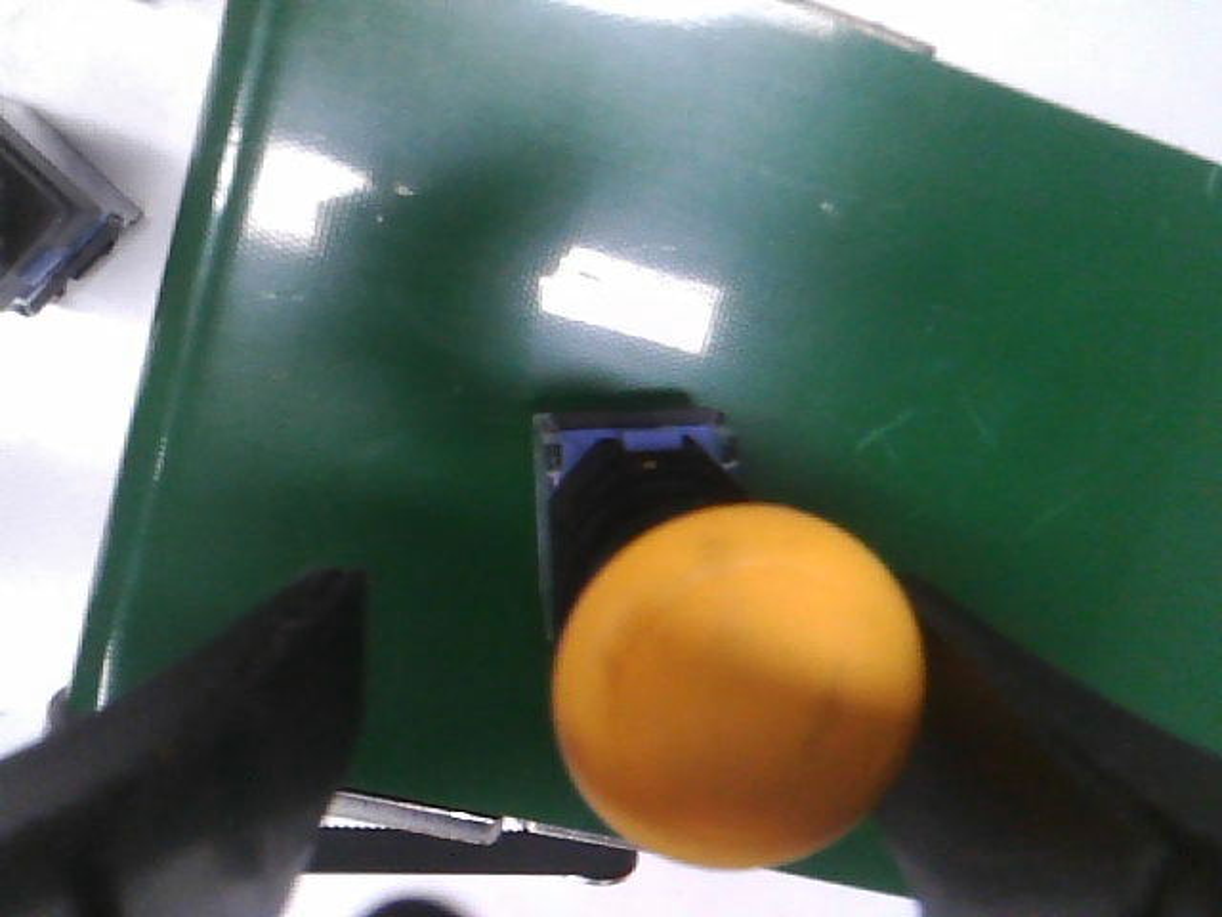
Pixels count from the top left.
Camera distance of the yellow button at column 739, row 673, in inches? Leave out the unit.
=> 3.5
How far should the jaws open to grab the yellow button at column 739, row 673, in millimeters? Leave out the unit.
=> 38
